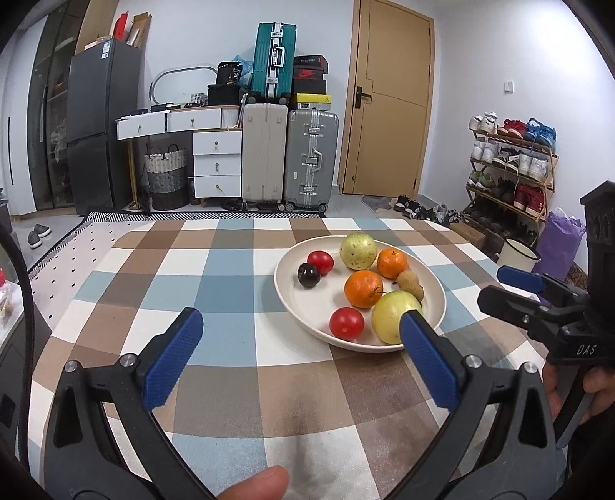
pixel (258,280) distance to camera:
27.7 cm
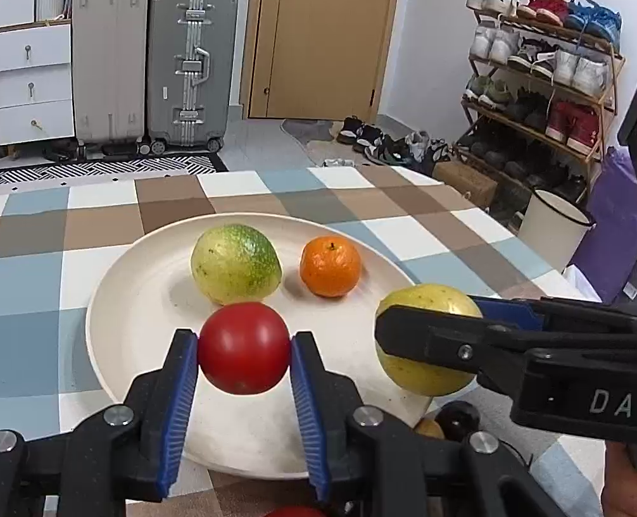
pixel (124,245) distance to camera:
26.4 cm
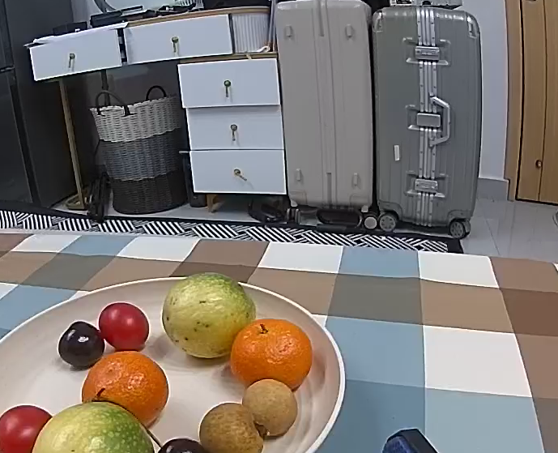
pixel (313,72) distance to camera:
153.5 cm
